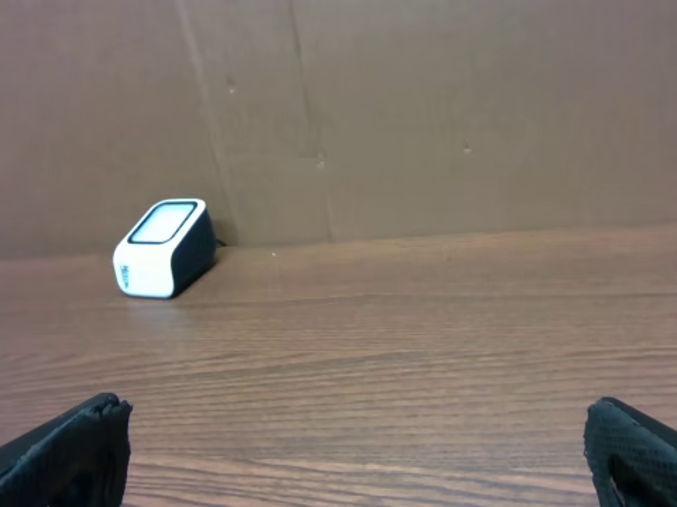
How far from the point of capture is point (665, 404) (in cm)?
30.2

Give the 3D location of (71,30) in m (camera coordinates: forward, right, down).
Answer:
(0.621, -0.351, -0.295)

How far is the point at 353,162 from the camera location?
0.61 m

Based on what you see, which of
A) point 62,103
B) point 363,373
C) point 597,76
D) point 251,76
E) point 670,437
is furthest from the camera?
point 62,103

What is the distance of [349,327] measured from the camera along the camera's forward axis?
454mm

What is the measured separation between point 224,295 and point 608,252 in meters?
0.45

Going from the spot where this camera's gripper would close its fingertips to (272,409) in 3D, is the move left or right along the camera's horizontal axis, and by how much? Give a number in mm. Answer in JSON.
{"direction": "left", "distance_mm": 57}

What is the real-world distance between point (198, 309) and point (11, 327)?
23.7 cm

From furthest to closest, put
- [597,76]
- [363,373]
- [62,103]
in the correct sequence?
[62,103] > [597,76] > [363,373]

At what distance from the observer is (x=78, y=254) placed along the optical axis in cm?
77.9

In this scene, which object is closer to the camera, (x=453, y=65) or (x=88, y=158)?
(x=453, y=65)

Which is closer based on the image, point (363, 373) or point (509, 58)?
point (363, 373)

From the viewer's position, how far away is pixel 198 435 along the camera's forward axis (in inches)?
14.00

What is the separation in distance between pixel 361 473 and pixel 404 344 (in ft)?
0.46

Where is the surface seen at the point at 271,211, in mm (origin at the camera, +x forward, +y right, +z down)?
(665, -95, -60)

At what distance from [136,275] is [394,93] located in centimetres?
38.7

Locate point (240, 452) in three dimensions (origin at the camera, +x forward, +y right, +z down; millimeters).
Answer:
(333, -70, 143)

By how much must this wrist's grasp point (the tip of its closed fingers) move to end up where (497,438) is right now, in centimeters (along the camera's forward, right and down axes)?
(20.9, 10.2, 9.2)

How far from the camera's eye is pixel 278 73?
58.0cm

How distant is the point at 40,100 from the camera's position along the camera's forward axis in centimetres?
67.9

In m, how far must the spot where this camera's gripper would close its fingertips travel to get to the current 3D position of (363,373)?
0.30

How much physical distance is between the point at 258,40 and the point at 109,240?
1.340 ft

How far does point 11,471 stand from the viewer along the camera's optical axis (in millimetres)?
68

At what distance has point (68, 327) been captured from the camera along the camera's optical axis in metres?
0.55

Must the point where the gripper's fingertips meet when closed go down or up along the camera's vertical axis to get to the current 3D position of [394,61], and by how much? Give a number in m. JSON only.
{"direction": "up", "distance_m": 0.265}

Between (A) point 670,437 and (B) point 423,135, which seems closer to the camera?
(A) point 670,437
